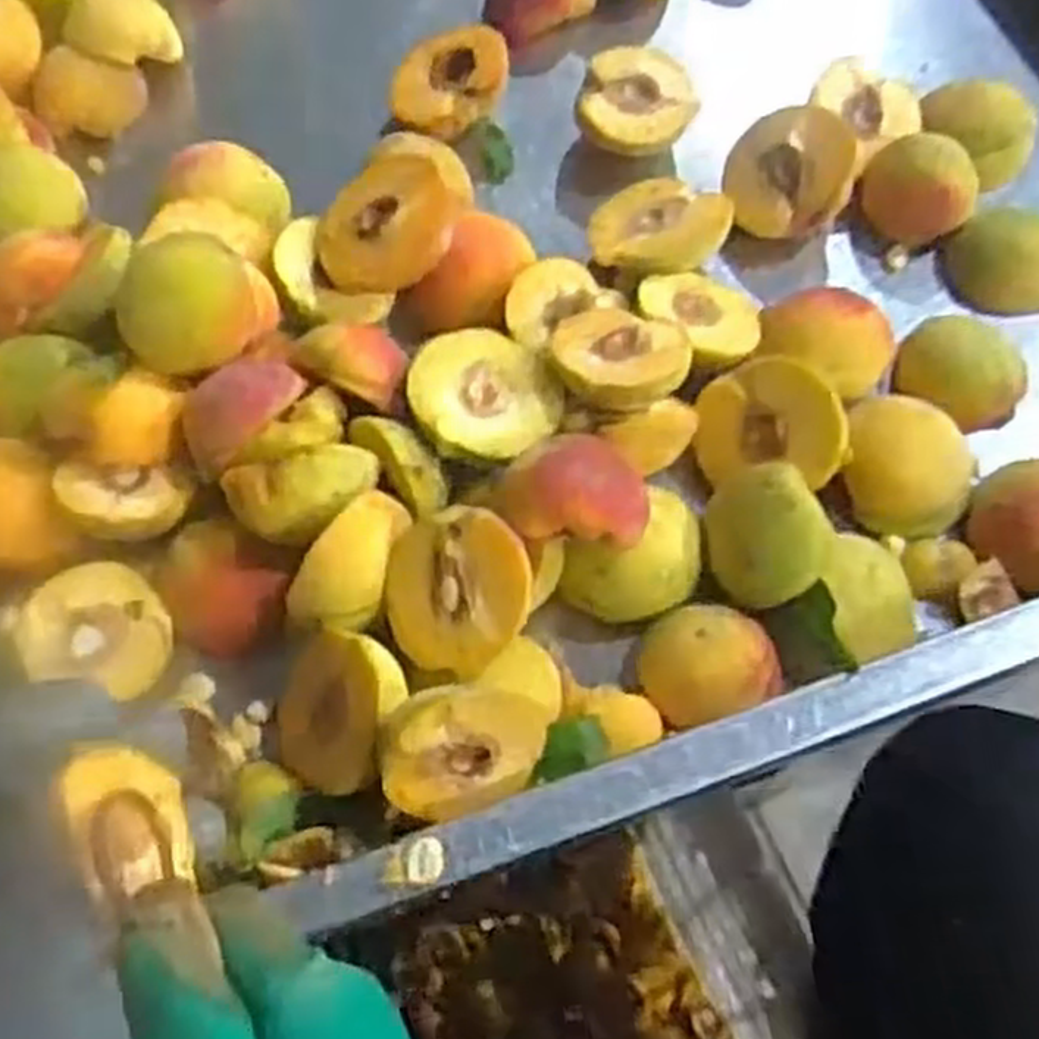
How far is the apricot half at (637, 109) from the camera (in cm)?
61.4
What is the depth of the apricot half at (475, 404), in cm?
50.1
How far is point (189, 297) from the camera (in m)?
0.473
